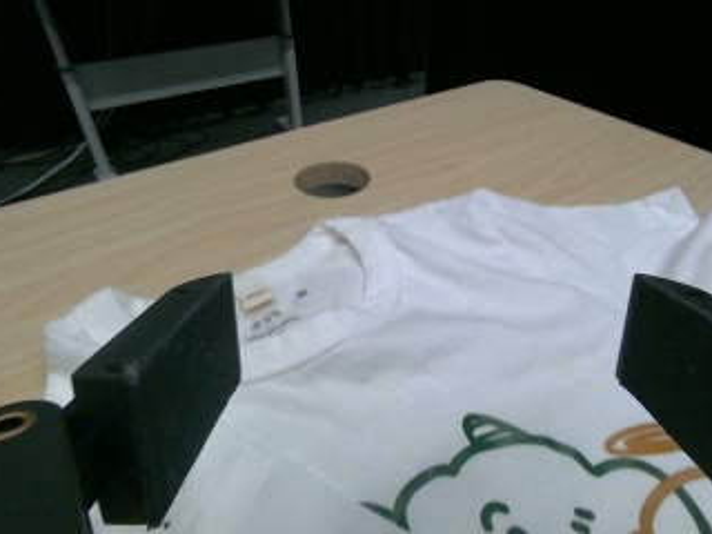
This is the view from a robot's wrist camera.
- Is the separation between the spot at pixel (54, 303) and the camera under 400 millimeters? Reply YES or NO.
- YES
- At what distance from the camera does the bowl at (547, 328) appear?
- bowl not visible
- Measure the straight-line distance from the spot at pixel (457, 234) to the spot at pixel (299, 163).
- about 138 millimeters
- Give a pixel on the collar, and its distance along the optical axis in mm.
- (361, 252), 246 millimeters
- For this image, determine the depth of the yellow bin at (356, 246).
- not in frame
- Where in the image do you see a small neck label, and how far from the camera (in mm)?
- (259, 301), 223 millimeters
